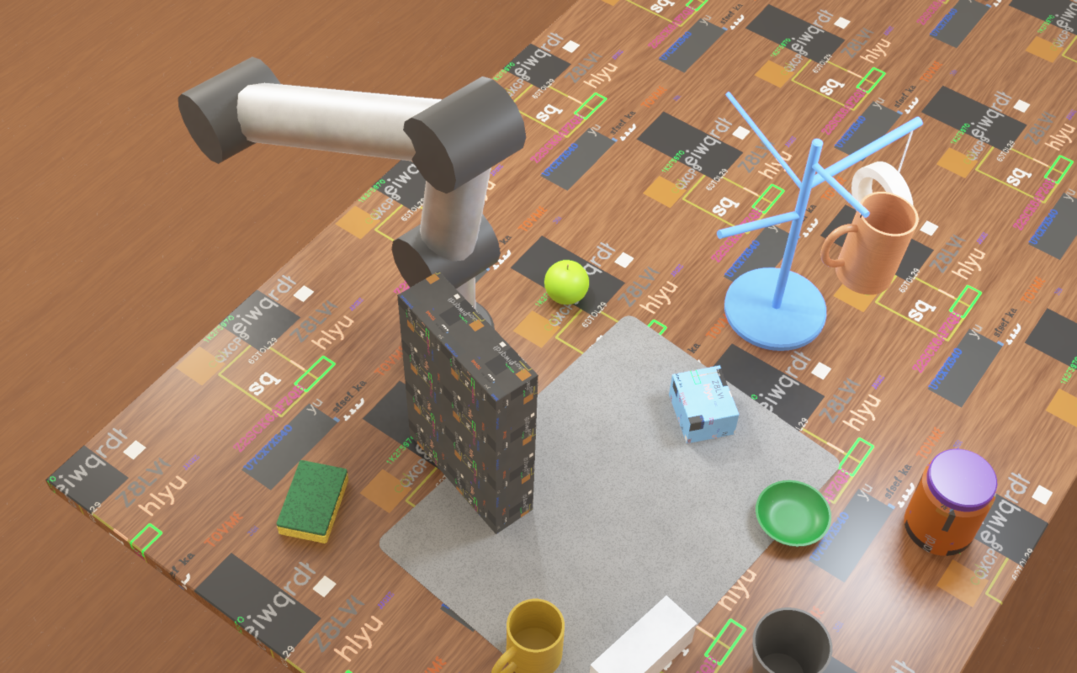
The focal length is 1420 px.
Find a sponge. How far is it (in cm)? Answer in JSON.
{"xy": [312, 501], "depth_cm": 178.3}
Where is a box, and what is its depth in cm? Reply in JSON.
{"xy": [469, 400], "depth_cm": 161.7}
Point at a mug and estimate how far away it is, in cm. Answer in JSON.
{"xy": [533, 638], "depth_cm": 170.0}
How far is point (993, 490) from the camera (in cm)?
170.3
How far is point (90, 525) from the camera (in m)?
2.506
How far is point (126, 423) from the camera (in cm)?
187.8
